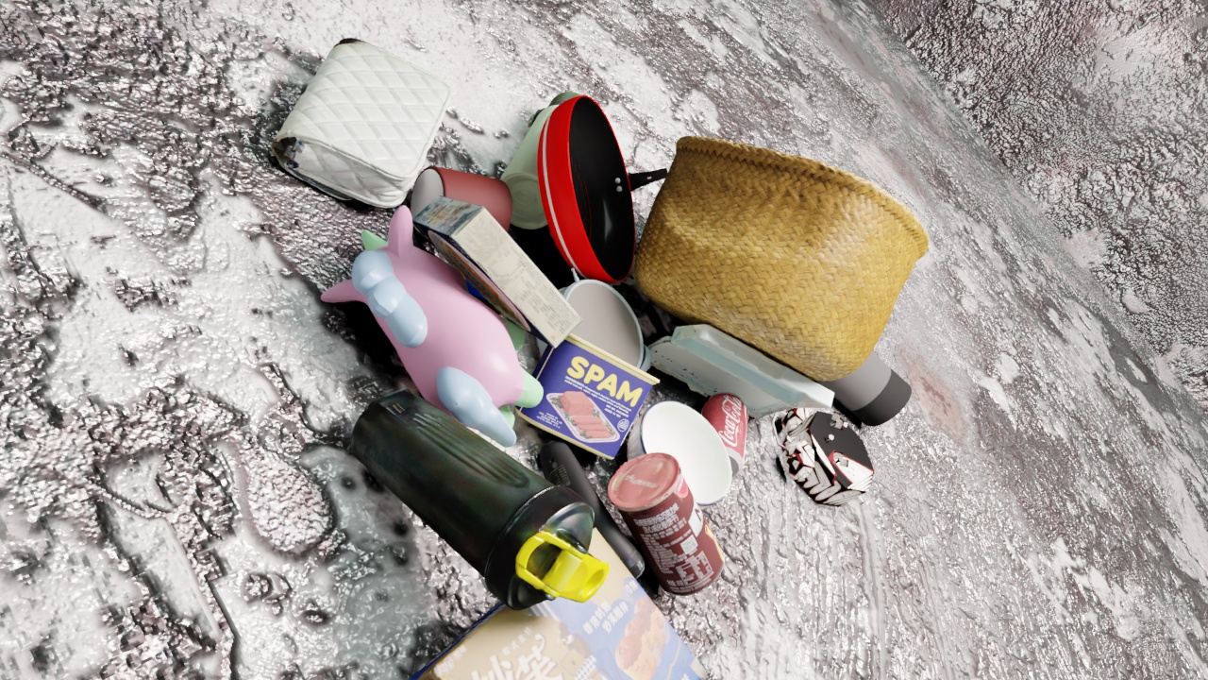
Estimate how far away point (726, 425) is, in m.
0.955
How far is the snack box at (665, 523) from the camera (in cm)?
80.5
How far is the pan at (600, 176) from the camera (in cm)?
104.4
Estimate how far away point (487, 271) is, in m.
0.798
